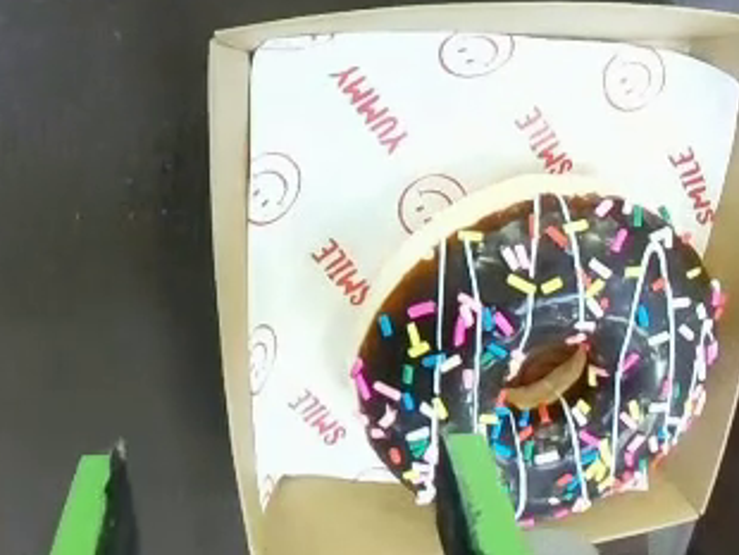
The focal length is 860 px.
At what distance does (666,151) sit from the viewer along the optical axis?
207 millimetres

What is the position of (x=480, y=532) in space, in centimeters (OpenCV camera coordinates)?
(1.6, 3.6, 11.9)

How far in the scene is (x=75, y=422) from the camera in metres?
0.239

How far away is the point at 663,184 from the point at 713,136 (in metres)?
0.018

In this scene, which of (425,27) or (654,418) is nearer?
(425,27)

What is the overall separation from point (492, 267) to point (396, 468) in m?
0.055

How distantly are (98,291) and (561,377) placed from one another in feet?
0.400

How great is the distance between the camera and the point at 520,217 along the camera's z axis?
195mm

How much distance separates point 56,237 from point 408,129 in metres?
0.096

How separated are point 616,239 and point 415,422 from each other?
0.209 ft

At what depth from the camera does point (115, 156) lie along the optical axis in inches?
8.19

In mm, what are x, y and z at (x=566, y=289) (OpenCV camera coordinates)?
(46, 3, 196)

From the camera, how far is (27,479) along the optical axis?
247 mm

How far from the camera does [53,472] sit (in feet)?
0.808

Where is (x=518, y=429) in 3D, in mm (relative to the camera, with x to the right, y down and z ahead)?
(36, 37, 206)

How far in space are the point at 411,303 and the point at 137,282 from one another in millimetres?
76

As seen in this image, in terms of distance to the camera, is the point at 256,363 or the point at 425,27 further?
the point at 256,363

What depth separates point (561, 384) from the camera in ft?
0.671

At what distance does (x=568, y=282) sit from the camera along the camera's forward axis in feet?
0.642

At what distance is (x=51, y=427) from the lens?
239 mm
